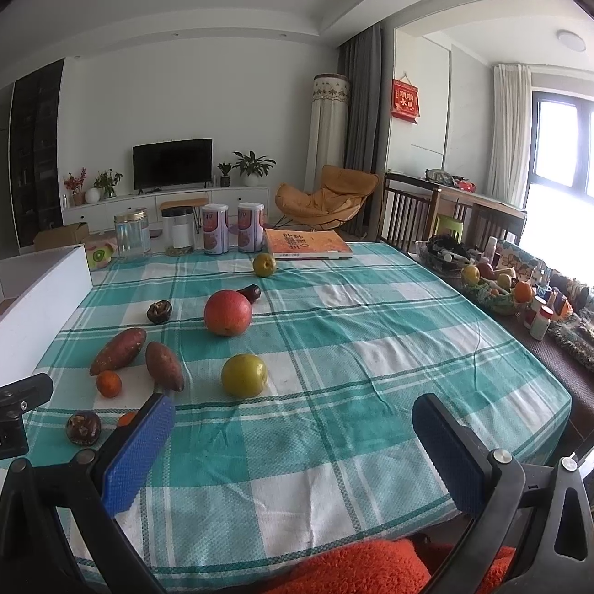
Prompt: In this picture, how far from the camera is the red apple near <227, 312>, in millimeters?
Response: 361 mm.

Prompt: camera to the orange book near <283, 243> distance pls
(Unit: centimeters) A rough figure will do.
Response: 68 cm.

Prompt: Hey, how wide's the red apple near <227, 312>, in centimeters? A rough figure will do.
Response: 7 cm.

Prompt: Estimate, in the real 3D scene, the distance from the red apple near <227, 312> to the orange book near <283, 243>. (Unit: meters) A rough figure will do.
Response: 0.37 m.

